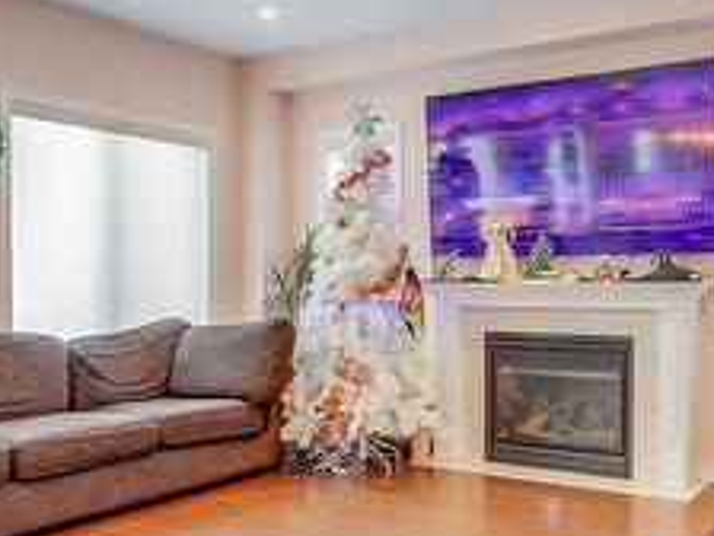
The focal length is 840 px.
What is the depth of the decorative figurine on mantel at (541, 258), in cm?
505.1
